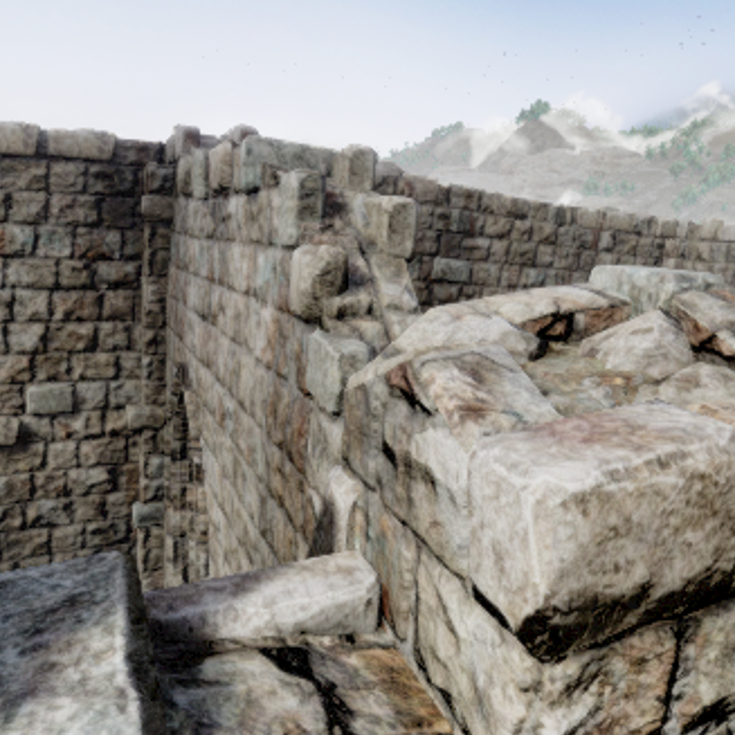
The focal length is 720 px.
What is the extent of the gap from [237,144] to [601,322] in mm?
4507

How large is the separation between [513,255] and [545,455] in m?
11.7

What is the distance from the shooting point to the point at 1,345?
1032cm

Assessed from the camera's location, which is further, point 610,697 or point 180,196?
point 180,196

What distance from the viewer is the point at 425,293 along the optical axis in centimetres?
1221

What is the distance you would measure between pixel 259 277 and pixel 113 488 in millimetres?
6715

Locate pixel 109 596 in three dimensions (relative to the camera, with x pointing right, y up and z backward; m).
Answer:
(-0.62, -0.57, -1.89)

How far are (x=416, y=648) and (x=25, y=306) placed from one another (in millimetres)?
9574

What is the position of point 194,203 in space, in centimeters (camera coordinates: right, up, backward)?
(-179, 176, -827)

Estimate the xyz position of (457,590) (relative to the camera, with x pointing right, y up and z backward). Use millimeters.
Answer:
(225, -544, -1729)

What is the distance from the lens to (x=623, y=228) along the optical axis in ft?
44.2

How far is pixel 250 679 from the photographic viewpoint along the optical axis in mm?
1828

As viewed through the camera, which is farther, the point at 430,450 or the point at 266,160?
the point at 266,160

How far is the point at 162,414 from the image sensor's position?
35.4 feet

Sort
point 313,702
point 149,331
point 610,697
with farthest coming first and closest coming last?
point 149,331, point 313,702, point 610,697

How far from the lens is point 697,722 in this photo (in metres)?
1.63

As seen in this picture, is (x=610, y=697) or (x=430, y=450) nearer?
(x=610, y=697)

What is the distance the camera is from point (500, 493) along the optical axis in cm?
142

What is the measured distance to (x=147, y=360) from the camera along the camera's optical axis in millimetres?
10576

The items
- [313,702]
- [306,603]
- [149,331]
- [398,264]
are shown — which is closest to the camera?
[313,702]

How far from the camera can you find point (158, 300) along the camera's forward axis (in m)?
10.5

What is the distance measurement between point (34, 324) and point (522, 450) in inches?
396

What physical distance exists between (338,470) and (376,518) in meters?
0.35
